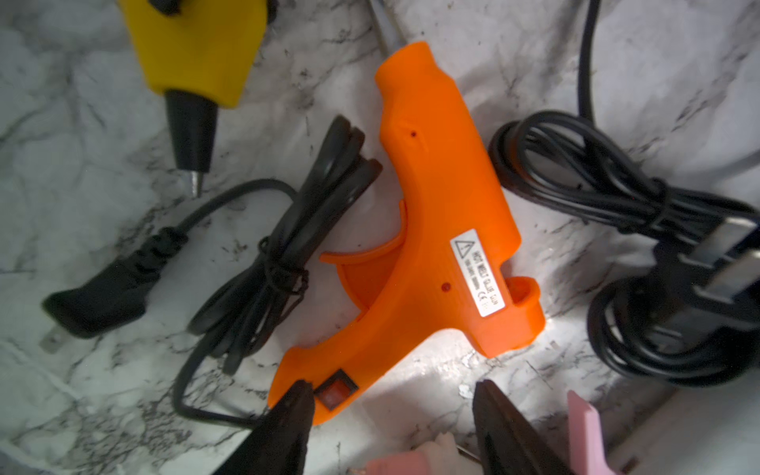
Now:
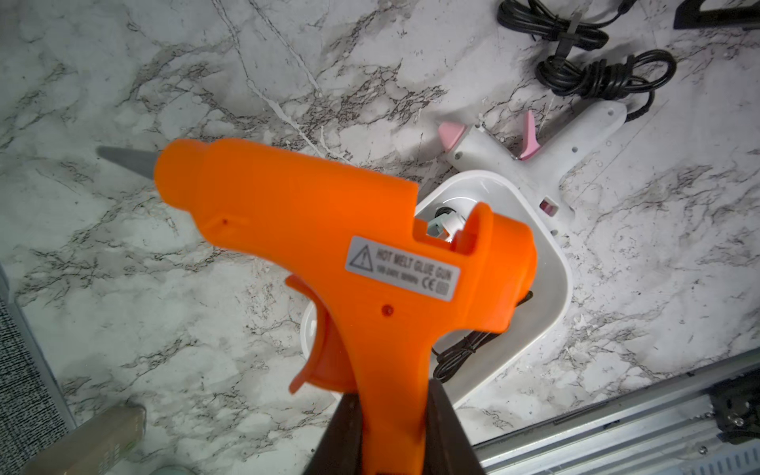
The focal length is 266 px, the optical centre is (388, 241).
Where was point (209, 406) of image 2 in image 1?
out of view
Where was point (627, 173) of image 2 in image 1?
out of view
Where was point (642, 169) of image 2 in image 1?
out of view
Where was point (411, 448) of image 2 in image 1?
moved
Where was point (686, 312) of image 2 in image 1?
out of view
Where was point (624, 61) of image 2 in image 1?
out of view
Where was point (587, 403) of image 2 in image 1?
out of view
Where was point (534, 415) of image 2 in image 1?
out of view
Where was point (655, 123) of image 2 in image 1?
out of view
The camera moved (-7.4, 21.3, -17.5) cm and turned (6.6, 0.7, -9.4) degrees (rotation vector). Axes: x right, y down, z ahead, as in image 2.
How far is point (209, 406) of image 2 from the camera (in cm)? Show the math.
In image 1: out of view, so can't triangulate
Estimated depth ≈ 32.1 cm
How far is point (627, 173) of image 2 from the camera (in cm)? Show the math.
In image 1: out of view, so can't triangulate
Estimated depth ≈ 29.1 cm
